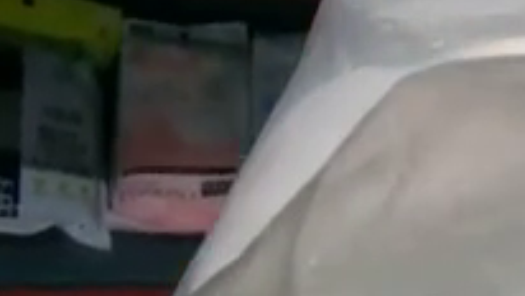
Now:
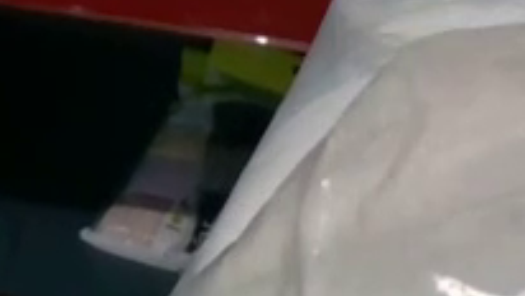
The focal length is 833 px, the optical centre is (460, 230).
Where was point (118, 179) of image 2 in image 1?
out of view
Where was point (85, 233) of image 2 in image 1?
out of view
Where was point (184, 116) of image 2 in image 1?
out of view
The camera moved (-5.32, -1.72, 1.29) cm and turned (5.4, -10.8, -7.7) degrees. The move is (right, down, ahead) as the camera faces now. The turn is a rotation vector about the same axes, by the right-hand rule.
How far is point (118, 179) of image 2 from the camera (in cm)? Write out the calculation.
In image 1: out of view, so can't triangulate
Estimated depth: about 76.0 cm
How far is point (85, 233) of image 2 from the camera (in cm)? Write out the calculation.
In image 1: out of view, so can't triangulate
Estimated depth: about 71.3 cm
